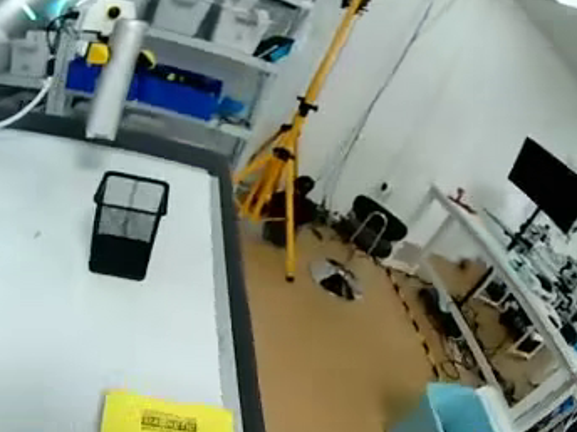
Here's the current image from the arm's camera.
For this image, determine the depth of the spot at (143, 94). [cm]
Somewhere near 171.5 cm.
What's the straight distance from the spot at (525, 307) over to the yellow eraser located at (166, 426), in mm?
Approximately 1702 mm.
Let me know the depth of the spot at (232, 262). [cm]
That's 49.4 cm.
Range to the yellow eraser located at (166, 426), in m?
The camera is 0.226 m from the yellow eraser located at (166, 426).
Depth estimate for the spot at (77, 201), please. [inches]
Approximately 18.0 in.
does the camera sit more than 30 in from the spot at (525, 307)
Yes.
